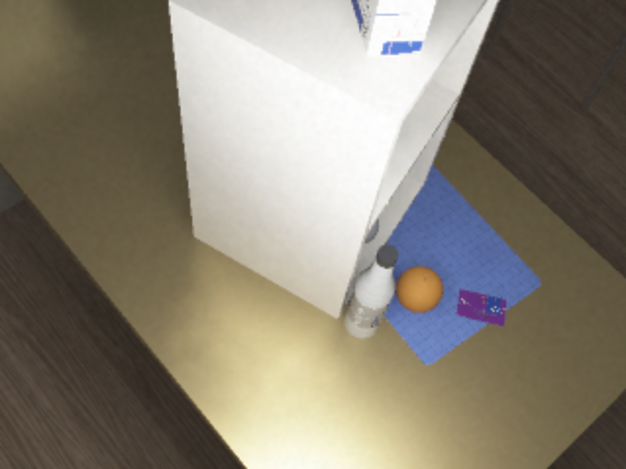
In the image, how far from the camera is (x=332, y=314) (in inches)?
45.57

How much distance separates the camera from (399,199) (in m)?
1.28

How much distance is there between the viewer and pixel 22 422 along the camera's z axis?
5.453 feet

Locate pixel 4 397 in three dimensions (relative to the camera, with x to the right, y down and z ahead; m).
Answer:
(-0.761, 0.402, 1.691)

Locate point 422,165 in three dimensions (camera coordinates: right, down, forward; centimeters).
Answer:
(20.1, -12.4, 126.9)

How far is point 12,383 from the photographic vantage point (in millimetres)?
1712

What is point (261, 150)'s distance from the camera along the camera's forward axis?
3.000 feet

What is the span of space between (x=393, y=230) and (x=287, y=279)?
22.8 centimetres

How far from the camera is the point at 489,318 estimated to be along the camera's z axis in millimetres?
1187

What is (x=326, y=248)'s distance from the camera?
1008 millimetres

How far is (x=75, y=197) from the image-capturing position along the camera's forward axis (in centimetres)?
123.6

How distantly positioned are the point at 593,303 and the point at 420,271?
0.34m

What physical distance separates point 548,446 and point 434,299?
0.30m

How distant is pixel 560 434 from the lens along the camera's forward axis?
1088mm

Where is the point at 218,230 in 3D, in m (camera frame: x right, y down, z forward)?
(-0.155, -0.006, 1.149)
